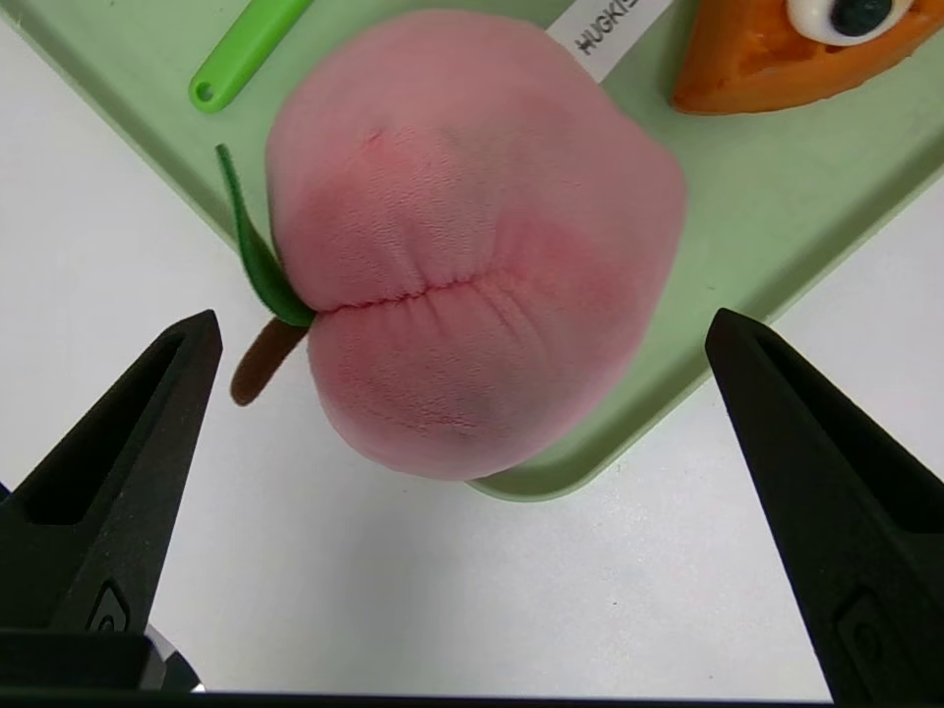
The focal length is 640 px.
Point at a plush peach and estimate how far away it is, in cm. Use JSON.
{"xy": [477, 198], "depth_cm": 13.9}
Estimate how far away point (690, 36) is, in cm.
21.4
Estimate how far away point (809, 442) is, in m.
0.092
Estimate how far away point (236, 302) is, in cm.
24.0
